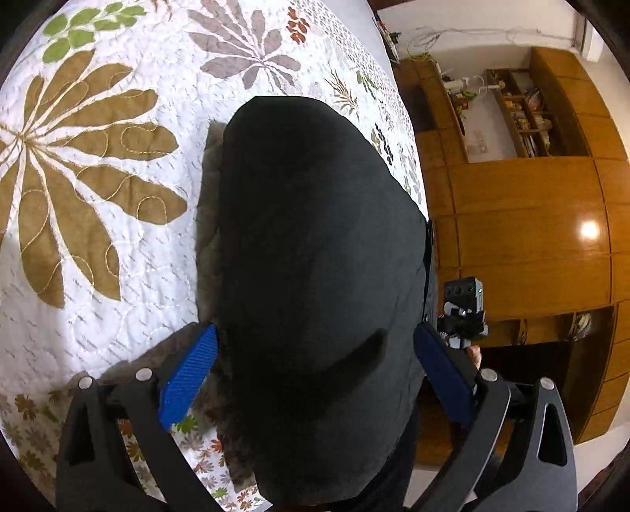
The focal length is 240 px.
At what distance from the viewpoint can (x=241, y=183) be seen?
126 millimetres

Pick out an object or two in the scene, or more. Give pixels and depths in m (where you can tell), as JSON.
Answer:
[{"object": "wooden wall cabinet", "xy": [523, 220], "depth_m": 1.231}, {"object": "floral quilt", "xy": [98, 197]}, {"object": "black pants", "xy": [315, 252], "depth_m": 0.116}]

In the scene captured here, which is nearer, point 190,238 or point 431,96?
point 190,238

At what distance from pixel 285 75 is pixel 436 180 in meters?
1.704

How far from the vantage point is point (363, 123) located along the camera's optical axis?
1.112 feet

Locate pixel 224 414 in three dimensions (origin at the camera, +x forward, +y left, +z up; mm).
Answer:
(138, 66, -110)

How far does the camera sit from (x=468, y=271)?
1.496 metres

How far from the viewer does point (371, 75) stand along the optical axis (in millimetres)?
449

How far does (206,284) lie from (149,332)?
0.166ft

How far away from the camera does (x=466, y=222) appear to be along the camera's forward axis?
4.863ft

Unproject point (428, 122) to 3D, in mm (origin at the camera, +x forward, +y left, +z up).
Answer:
(1589, -905, 1116)

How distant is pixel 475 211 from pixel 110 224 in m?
1.857

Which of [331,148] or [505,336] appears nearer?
[331,148]

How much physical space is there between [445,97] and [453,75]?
47.5 centimetres

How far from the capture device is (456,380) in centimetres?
7.5

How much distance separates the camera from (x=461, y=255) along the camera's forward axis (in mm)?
1517

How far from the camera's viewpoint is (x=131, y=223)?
0.106m

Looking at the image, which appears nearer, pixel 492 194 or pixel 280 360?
pixel 280 360
